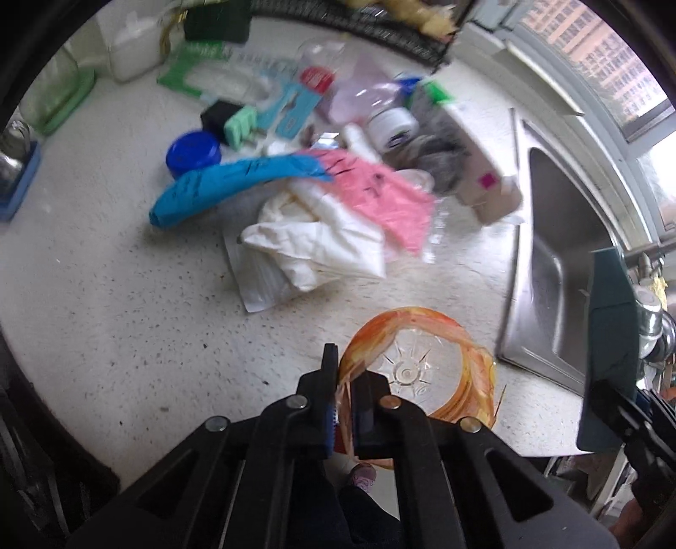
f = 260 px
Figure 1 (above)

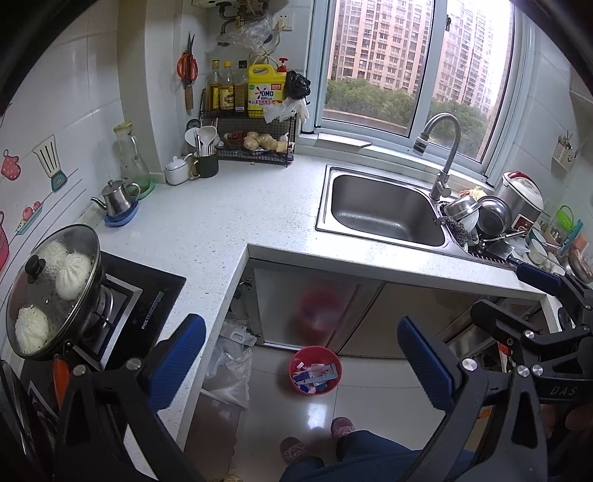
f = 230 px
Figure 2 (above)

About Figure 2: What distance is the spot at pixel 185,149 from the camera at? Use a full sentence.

Looking through the camera, the spot at pixel 185,149 is about 74.9 cm away.

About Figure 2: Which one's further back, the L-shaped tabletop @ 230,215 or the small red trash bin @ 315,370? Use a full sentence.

Ranking the L-shaped tabletop @ 230,215 and the small red trash bin @ 315,370 by depth, the farther comes out as the small red trash bin.

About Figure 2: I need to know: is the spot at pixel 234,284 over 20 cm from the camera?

Yep.

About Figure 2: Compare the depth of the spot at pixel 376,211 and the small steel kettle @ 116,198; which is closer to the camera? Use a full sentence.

For the spot at pixel 376,211 versus the small steel kettle @ 116,198, closer to the camera is the small steel kettle @ 116,198.

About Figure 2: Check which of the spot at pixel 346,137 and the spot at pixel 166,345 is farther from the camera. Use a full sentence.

Between the spot at pixel 346,137 and the spot at pixel 166,345, the one lying at greater depth is the spot at pixel 346,137.

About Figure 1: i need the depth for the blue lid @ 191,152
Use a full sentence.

As far as I can tell, the blue lid @ 191,152 is 15.3 cm from the camera.

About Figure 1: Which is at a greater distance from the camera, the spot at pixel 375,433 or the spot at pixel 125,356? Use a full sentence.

Measured from the camera, the farther of the spot at pixel 375,433 and the spot at pixel 125,356 is the spot at pixel 125,356.

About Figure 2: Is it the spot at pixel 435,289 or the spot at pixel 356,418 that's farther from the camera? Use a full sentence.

Measured from the camera, the farther of the spot at pixel 435,289 and the spot at pixel 356,418 is the spot at pixel 356,418.

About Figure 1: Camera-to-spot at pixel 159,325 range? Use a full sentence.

The depth of the spot at pixel 159,325 is 12.9 cm.

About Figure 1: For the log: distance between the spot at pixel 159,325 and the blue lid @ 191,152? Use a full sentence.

The estimated distance from the blue lid @ 191,152 to the spot at pixel 159,325 is 12.9 cm.

